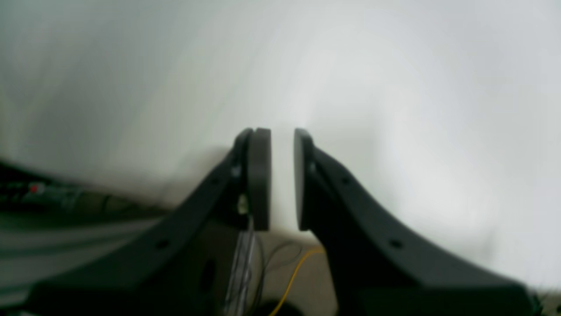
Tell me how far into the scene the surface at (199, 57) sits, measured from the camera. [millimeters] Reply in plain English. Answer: Seen from the camera, the surface at (199, 57) lies at a depth of 174 millimeters.
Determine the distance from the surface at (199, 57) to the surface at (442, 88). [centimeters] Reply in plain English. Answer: The real-world distance between the surface at (199, 57) and the surface at (442, 88) is approximately 16.4 centimeters.
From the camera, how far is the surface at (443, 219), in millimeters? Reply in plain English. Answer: The surface at (443, 219) lies at roughly 136 millimeters from the camera.
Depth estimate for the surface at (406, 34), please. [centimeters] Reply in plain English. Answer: The surface at (406, 34) appears at a camera distance of 15.6 centimeters.
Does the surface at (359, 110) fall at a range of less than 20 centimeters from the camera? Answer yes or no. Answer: yes
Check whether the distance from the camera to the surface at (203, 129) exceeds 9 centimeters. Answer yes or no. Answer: yes
